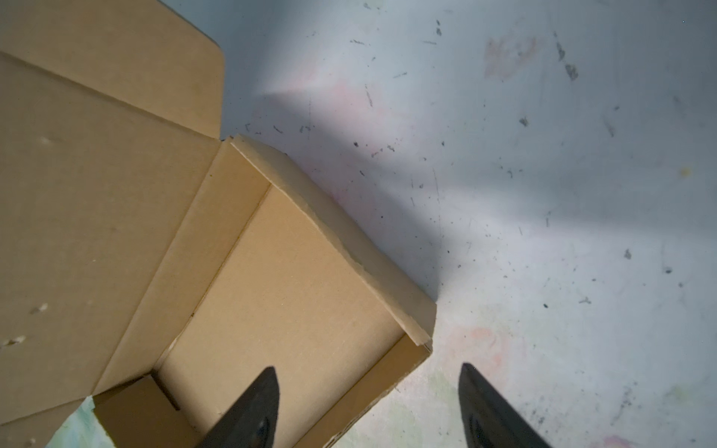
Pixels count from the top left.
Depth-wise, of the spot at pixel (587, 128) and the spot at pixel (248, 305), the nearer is the spot at pixel (587, 128).
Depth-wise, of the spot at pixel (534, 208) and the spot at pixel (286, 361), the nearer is the spot at pixel (534, 208).
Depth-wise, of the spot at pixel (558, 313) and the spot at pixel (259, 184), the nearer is the spot at pixel (558, 313).
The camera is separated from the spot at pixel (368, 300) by 19.4 cm.
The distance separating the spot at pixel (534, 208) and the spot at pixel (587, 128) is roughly 4.8 cm.
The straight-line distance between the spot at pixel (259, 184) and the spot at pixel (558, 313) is 22.4 cm.
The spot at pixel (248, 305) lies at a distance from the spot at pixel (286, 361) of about 5.8 cm.
